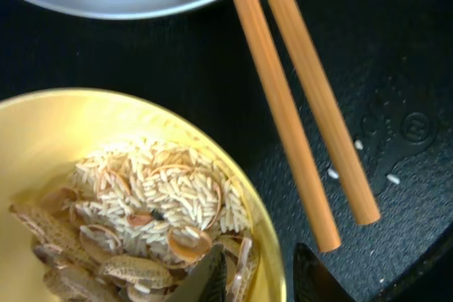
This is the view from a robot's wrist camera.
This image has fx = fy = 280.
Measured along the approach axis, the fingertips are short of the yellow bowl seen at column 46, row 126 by 28 mm.
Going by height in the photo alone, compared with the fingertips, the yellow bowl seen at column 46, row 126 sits higher.
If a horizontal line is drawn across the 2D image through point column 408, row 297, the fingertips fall above it.
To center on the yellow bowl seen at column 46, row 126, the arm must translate left.
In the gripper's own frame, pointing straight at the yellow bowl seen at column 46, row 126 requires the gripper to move up.
